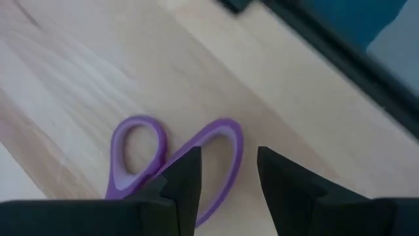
more remote of the point at (72, 35) and the point at (331, 153) ... point at (72, 35)
distance camera to the point at (23, 161) (millimetres) ... 137
measured distance the point at (359, 34) to the point at (308, 42) (millimetres) ... 29
the point at (352, 49) depth from viewpoint (millimetres) ... 123
